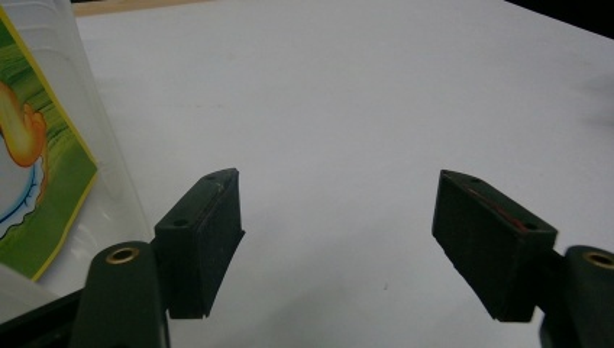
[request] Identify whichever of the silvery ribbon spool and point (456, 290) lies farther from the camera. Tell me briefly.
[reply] This image doesn't seem to have a silvery ribbon spool in it.
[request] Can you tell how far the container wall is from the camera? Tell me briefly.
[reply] The estimated depth of the container wall from the camera is 17.6cm.
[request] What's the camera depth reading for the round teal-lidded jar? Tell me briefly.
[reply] I can't find the round teal-lidded jar in this picture.
